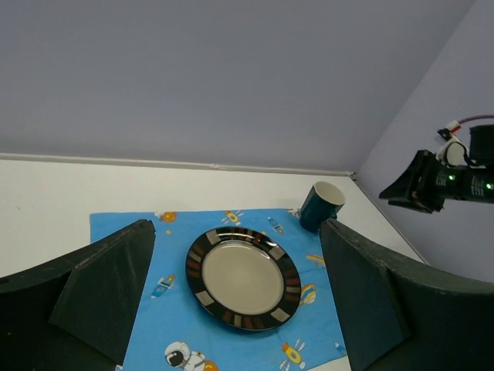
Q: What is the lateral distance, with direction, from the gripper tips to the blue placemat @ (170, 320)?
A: 11.4 centimeters left.
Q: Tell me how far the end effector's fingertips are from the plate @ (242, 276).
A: I estimate 43.6 centimeters.
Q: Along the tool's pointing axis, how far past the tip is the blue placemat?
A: 5.4 centimeters.
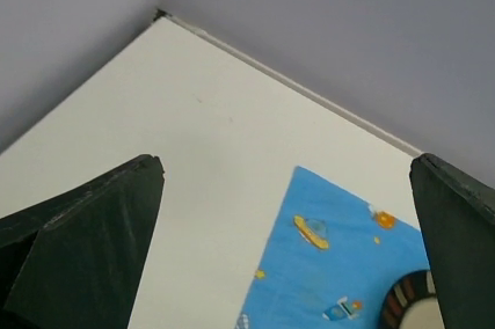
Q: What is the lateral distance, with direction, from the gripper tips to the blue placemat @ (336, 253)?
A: 4.6 centimeters right.
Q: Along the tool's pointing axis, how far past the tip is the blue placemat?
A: 13.7 centimeters.
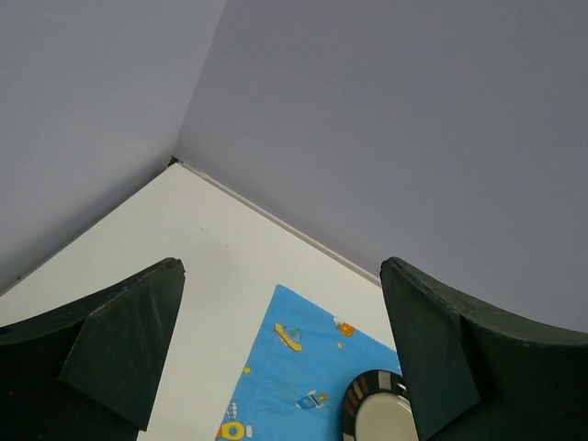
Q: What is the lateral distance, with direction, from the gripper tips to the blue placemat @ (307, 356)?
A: 2.3 centimeters right.
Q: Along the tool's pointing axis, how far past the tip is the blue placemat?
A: 11.1 centimeters.
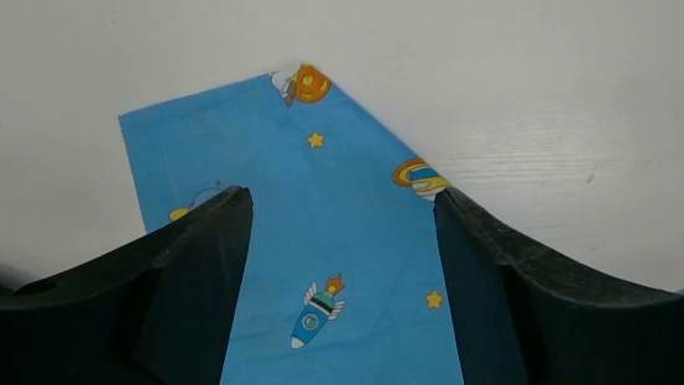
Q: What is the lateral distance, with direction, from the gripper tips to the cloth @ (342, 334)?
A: 0.7 centimeters left.
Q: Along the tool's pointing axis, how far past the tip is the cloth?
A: 2.4 centimeters.
